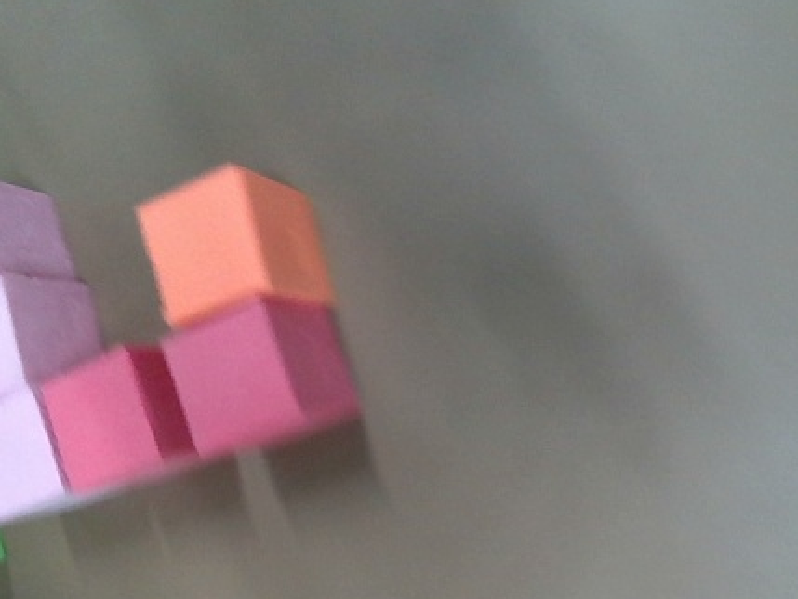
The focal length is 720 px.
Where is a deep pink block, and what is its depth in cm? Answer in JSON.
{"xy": [261, 372], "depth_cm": 32.1}
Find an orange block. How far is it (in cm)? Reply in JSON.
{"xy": [231, 237], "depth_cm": 32.3}
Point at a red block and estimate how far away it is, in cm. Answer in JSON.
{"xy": [119, 432], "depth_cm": 34.9}
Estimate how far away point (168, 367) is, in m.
0.36
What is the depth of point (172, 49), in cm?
40.8
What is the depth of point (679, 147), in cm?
32.5
